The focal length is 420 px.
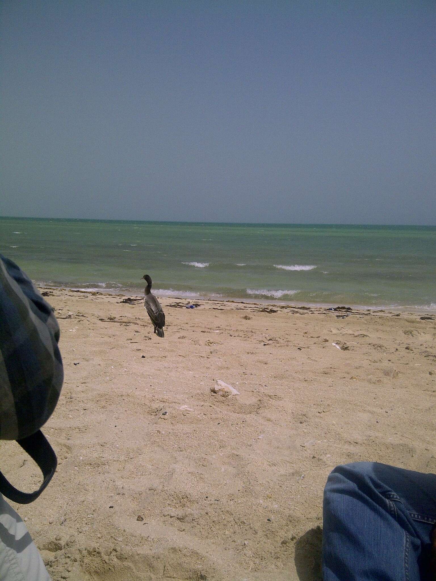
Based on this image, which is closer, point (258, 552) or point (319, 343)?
point (258, 552)

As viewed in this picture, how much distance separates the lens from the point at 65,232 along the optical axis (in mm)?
46719

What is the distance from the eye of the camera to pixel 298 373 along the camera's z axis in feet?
14.1

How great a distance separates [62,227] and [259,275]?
184 ft

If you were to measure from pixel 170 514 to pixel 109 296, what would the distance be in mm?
8703

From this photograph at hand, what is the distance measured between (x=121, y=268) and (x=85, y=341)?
11880 millimetres

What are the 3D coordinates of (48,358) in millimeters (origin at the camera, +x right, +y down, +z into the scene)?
(-405, 162, 996)

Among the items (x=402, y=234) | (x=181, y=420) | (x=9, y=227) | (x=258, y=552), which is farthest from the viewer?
(x=402, y=234)

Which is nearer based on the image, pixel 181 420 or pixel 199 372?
pixel 181 420

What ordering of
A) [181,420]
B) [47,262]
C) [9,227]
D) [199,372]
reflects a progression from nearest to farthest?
[181,420], [199,372], [47,262], [9,227]

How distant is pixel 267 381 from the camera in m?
3.97

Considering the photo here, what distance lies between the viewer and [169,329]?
6547mm

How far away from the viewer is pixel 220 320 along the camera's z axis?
754 cm

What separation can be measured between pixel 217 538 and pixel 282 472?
0.63 metres

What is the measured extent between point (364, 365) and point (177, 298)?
682cm

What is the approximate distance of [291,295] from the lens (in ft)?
38.7

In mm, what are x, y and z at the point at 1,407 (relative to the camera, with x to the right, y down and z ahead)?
(-486, 263, 937)

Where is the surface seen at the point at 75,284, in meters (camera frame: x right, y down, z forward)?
(-4.37, -0.20, 12.77)

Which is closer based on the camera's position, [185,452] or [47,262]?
[185,452]

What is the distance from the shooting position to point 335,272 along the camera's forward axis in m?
16.6

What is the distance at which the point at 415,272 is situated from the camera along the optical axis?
55.1ft

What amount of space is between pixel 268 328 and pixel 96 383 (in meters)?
3.96

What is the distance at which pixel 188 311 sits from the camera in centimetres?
860
